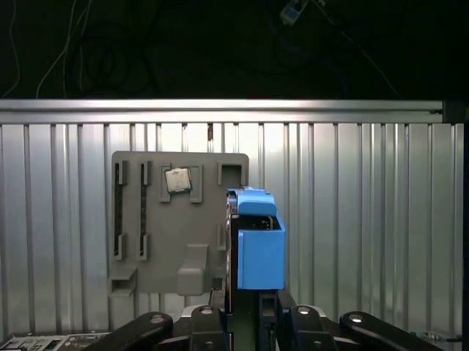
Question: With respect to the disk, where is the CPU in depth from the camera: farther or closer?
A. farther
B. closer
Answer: A.

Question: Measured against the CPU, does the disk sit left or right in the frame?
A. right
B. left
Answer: A.

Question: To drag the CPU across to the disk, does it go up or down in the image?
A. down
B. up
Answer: A.

